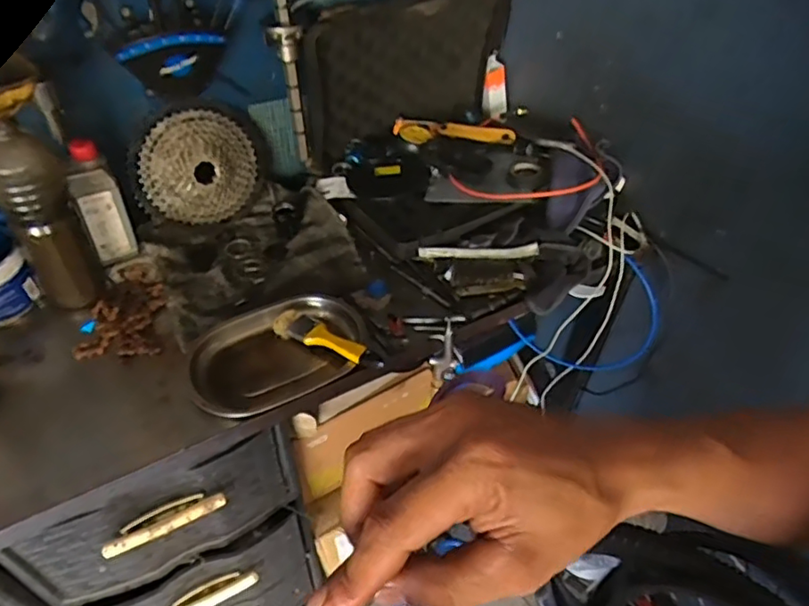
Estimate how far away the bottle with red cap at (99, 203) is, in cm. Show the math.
Edges: (72, 139), (127, 260)
Physical size ~ 18.0 cm
Apparent size = sqrt((127 - 72)**2 + (260 - 139)**2) = 133 px
Focal length ~ 580 px
Distance = focal length * physical size / apparent size = 580 * 18.0 / 133 = 78.5 cm
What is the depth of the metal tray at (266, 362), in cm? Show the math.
Edges: (192, 388), (364, 322)
Physical size ~ 23.3 cm
Apparent size = sqrt((364 - 192)**2 + (388 - 322)**2) = 184 px
Distance = focal length * physical size / apparent size = 580 * 23.3 / 184 = 73.4 cm
